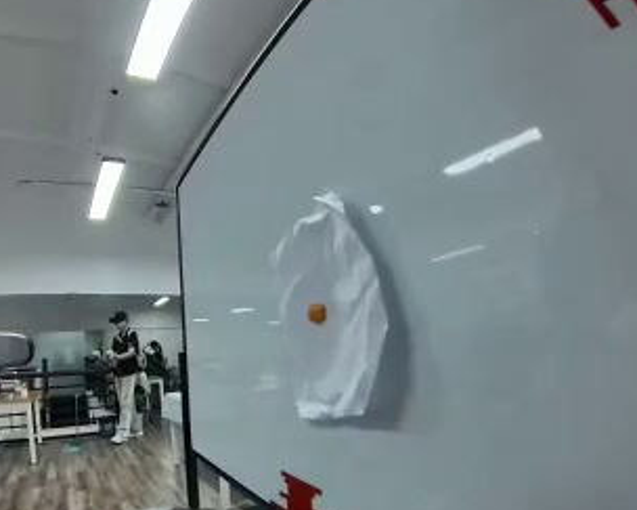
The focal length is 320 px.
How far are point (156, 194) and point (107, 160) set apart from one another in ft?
6.09

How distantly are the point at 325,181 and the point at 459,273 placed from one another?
242mm

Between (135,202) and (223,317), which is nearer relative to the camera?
(223,317)

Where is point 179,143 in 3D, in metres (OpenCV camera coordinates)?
(-1.549, -1.408, 3.624)

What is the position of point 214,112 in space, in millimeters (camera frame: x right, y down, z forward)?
(-990, -1562, 3309)

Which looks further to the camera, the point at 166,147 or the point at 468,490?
the point at 166,147

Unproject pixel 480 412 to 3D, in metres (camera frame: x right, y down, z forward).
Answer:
(0.165, 0.136, 0.288)

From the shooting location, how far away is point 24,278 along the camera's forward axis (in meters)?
3.21

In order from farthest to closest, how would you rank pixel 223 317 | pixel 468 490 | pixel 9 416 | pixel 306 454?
pixel 9 416
pixel 223 317
pixel 306 454
pixel 468 490

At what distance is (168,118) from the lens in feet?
10.61

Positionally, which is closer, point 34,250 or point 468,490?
point 468,490

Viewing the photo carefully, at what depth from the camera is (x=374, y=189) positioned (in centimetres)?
43.1

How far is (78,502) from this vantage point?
4.543 feet

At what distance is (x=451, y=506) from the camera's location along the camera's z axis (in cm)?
27.5

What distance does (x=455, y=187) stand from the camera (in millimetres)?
351

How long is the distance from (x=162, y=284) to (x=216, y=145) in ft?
14.11

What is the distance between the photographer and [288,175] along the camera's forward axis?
22.56 inches

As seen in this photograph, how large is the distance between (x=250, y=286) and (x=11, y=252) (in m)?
4.78

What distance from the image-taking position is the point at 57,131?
278.1 centimetres

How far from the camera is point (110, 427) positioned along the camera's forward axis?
10.669ft

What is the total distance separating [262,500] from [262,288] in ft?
1.39

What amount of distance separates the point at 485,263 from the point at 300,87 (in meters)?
0.42

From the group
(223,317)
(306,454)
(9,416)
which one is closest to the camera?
(306,454)
